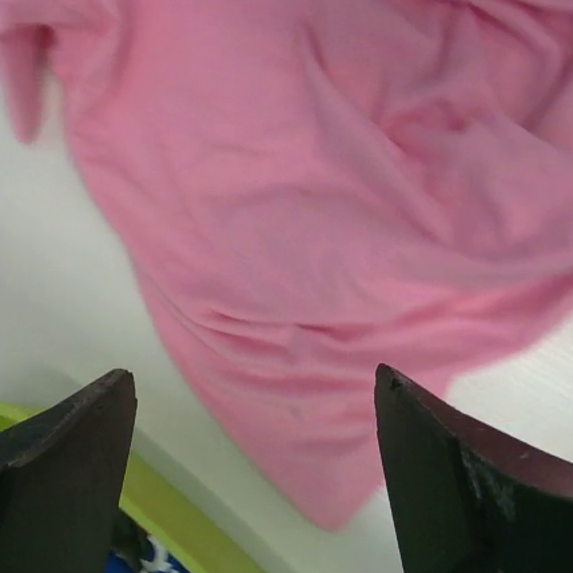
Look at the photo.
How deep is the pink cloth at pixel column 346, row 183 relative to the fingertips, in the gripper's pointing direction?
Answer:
21.0cm.
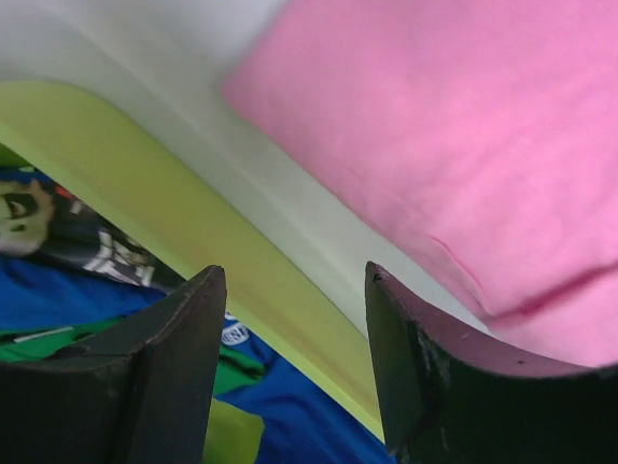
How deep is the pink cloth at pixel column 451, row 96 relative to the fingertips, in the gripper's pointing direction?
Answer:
8.0cm.
